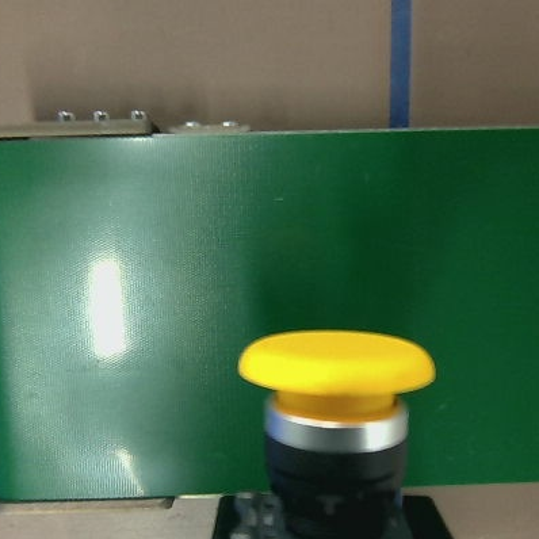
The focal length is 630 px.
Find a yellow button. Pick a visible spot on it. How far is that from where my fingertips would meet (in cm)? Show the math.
Where the fingertips would meet: pixel (335, 531), depth ≈ 16.0 cm
Yellow button: pixel (336, 366), depth ≈ 13.5 cm
Forward = object depth − fingertip depth = 13.5 − 16.0 = -2.5 cm
Right of the fingertips ≈ -0.2 cm
Down from the fingertips ≈ -4.4 cm
Distance = √(forward² + right² + down²) = √((-2.5)² + (-0.2)² + (-4.4)²) = 5.1 cm
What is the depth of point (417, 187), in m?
0.255
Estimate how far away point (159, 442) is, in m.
0.267
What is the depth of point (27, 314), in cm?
25.7
